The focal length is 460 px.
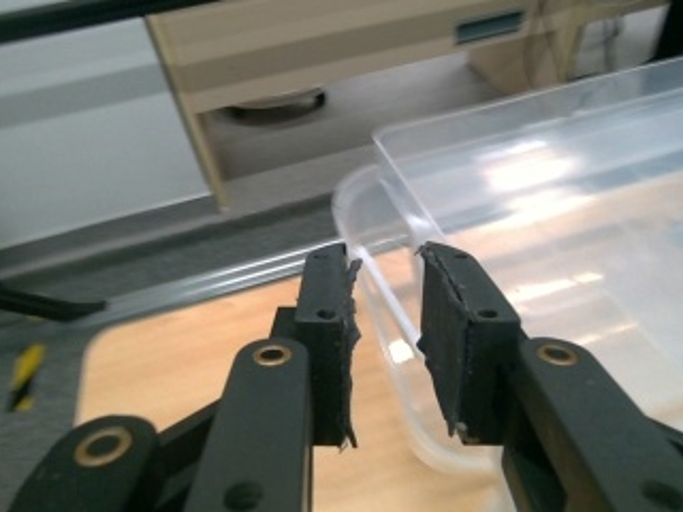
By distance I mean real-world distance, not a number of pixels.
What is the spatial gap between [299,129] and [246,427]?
5.897 feet

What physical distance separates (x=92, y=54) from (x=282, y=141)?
74.0 cm

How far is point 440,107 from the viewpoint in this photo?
1.783 m

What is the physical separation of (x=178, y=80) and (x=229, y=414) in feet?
4.310

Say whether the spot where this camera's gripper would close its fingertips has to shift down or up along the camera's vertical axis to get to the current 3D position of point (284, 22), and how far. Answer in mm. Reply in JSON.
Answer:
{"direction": "up", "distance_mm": 613}

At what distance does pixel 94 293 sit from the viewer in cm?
128.4

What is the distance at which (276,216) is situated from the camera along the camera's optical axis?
4.704 ft

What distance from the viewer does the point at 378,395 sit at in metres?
0.345

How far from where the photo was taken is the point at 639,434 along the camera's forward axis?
55 millimetres

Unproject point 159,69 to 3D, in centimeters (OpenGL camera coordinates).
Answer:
(-45.8, 46.9, -115.3)

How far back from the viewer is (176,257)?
135.7cm

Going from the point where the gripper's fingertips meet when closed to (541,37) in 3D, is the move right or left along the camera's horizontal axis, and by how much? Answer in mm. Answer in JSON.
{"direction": "right", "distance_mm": 638}

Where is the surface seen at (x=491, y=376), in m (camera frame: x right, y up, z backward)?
(0.025, -0.020, -0.078)

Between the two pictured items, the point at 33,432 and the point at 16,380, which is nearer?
the point at 33,432

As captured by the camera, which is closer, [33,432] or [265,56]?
[33,432]

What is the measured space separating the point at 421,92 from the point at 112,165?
1204mm

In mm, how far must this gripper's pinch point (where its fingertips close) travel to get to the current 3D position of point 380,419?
245

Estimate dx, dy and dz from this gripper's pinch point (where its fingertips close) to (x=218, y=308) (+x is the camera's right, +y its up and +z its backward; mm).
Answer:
(-119, -40, -304)

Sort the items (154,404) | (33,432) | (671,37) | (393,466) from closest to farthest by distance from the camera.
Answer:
1. (393,466)
2. (154,404)
3. (33,432)
4. (671,37)

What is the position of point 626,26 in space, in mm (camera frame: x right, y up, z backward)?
(1164, 938, -1884)

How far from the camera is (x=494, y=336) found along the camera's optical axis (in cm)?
7.5

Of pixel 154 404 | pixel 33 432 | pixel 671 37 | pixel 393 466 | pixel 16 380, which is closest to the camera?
pixel 393 466

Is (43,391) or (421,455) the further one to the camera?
(43,391)

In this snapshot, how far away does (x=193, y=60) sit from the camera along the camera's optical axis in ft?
3.902

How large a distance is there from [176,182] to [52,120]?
345 millimetres

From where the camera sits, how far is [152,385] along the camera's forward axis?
0.369 metres

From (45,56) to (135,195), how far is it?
41.9 cm
